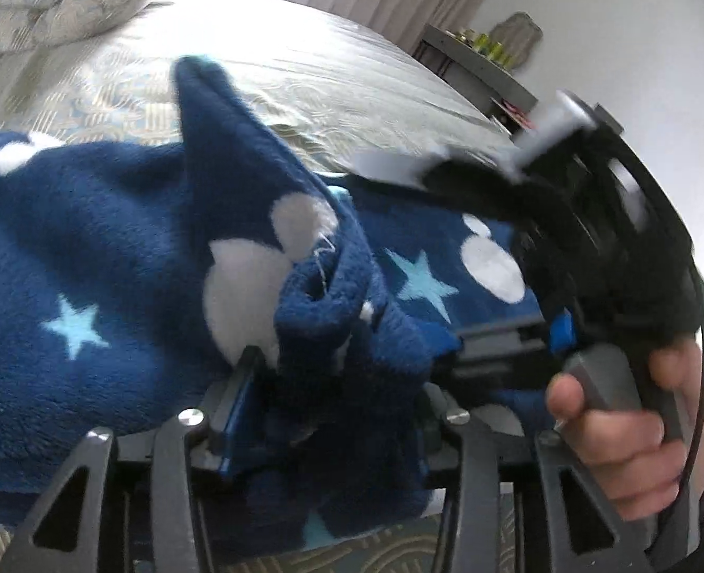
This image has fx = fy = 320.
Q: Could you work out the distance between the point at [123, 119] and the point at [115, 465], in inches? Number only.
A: 12.7
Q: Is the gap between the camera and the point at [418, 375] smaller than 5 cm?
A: no
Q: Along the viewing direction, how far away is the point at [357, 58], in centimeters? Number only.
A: 63.6
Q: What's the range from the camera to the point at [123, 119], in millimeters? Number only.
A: 230
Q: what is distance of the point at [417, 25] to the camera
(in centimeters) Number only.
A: 163.1
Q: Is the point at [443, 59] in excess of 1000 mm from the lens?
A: yes
